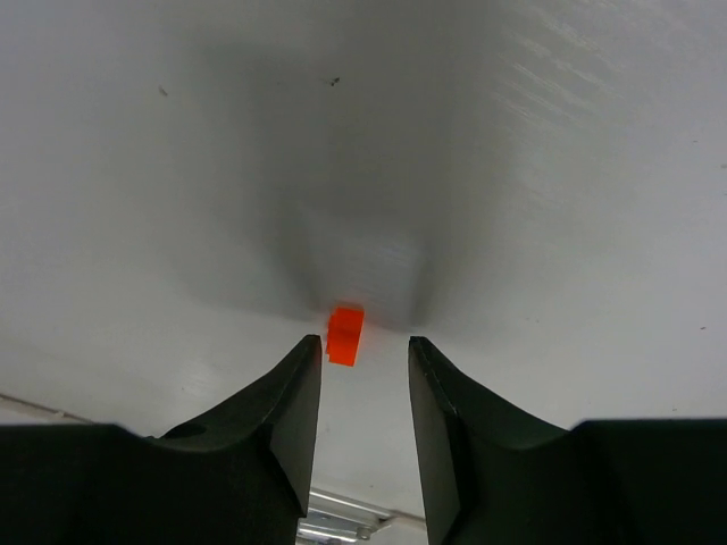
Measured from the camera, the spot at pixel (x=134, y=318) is 174 mm away.
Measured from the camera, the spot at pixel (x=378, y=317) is 155 mm away.
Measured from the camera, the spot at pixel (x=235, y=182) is 120 mm away.
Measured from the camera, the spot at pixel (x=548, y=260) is 126 mm away.
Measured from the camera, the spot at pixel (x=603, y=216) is 113 mm away.
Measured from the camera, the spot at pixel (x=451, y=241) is 125 mm away.
